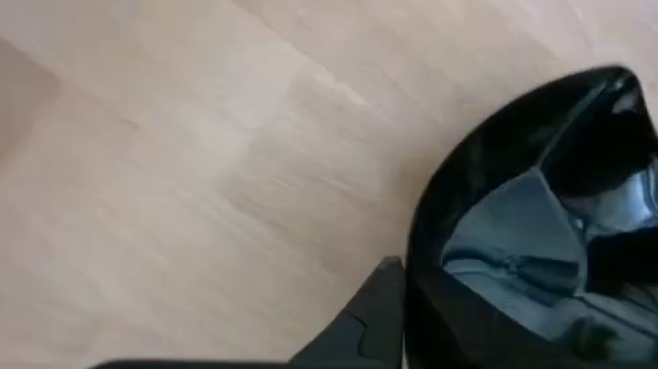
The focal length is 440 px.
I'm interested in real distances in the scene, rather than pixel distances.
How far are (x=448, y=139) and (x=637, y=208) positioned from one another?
6.0cm

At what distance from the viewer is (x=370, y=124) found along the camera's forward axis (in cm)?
13.3

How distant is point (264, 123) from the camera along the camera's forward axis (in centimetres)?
13.2

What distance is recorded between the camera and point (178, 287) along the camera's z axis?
129 millimetres

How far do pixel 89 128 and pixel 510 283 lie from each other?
0.419 ft

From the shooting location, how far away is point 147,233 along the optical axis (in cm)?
12.9

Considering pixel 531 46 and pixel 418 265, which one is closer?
pixel 418 265

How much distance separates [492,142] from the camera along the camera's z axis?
119 millimetres

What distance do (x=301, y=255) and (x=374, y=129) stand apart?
44 millimetres

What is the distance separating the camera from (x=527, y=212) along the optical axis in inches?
4.67

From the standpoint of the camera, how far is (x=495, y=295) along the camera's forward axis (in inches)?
4.65

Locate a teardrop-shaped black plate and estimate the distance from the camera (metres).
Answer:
[558,222], 0.121 metres

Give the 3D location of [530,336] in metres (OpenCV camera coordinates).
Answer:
(0.031, 0.023, 0.064)

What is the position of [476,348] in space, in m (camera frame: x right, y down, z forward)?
(0.021, 0.023, 0.061)

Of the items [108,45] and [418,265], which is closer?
[418,265]

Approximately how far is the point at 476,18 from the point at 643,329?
4.24 inches

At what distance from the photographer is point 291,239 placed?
5.14 inches

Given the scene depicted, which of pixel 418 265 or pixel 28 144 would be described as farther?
pixel 28 144
